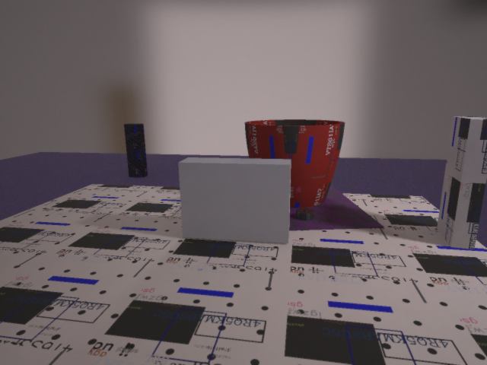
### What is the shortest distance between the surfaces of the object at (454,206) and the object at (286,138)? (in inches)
7.3 in

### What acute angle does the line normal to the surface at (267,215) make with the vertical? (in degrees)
90°

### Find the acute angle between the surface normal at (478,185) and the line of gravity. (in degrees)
90°

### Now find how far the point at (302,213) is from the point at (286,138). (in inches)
5.6 in

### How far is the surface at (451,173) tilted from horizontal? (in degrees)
90°

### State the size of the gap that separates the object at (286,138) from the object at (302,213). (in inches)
1.5 in

